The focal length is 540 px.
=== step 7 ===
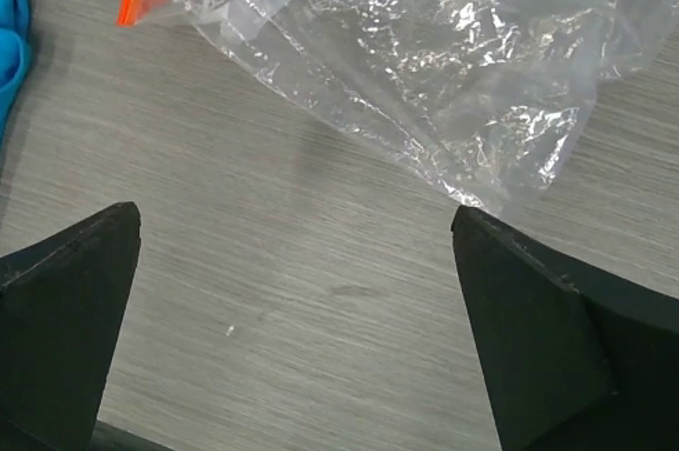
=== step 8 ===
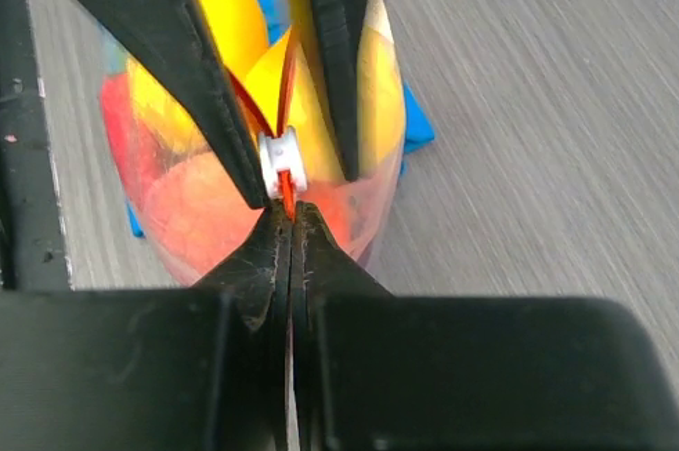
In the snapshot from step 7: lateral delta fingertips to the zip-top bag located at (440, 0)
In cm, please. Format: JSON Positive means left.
{"left_cm": -8.1}
